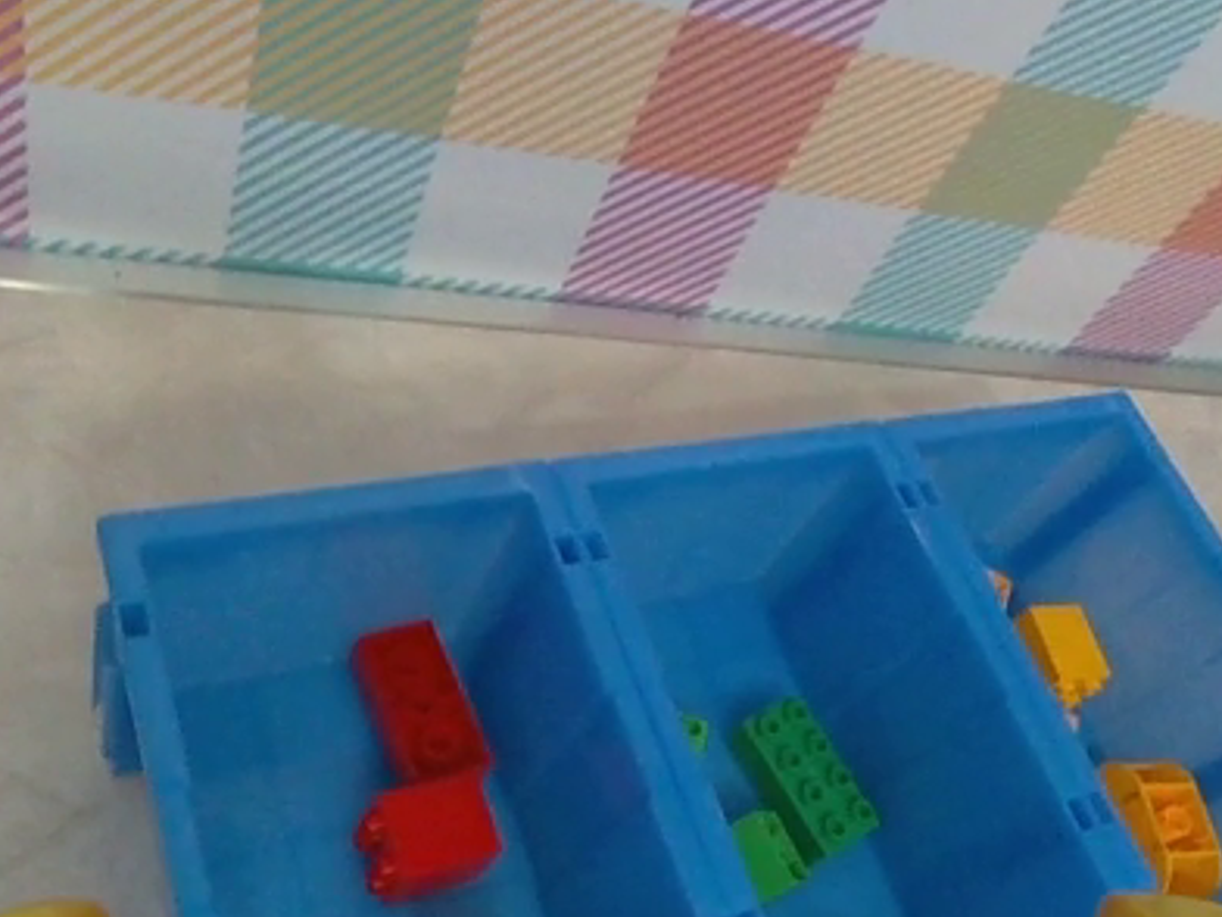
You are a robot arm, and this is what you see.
[request] Measuring distance in pixels from the image's bottom edge, which of the small red lego at pixel (416, 700) or the green lego at pixel (777, 853) is farther?
[reply] The small red lego.
[request] Looking at this photo, which side of the green lego at pixel (777, 853) holds the small red lego at pixel (416, 700), right or left?
[reply] Left.
[request] If I poke the small red lego at pixel (416, 700) on its right side, will it slide toward the centre of the photo?
[reply] No.
